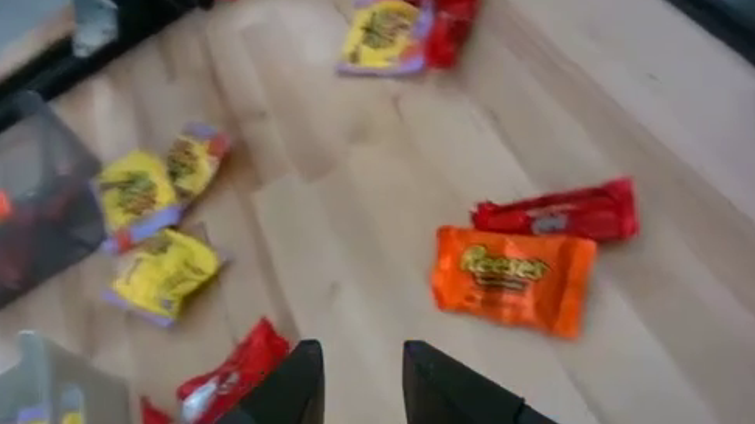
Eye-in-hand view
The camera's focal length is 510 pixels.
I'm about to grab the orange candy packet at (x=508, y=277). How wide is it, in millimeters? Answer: 48 mm
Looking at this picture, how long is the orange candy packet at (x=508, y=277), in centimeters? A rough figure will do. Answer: 8 cm
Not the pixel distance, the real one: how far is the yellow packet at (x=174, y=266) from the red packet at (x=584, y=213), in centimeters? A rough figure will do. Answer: 28 cm
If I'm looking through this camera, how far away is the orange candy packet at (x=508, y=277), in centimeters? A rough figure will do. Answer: 28 cm
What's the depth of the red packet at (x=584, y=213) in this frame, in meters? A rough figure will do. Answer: 0.28 m
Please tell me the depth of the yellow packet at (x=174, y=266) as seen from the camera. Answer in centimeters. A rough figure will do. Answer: 38 cm
